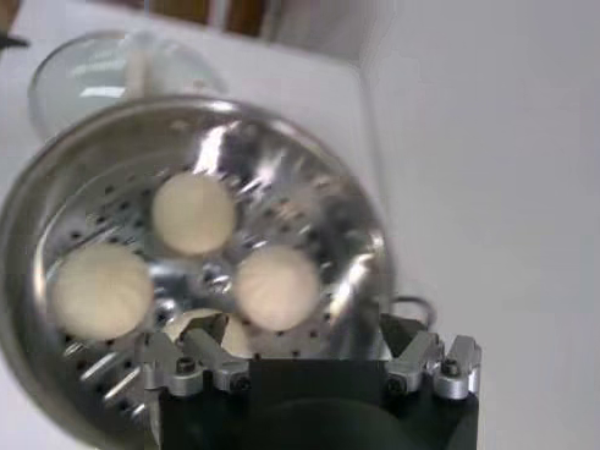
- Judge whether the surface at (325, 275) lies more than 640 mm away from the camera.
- no
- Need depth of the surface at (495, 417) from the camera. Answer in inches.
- 16.9 in
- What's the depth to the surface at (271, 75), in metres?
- 0.688 m
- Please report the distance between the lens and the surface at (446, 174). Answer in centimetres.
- 56.2 cm
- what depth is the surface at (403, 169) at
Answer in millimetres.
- 671 mm
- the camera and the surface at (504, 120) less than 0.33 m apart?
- no
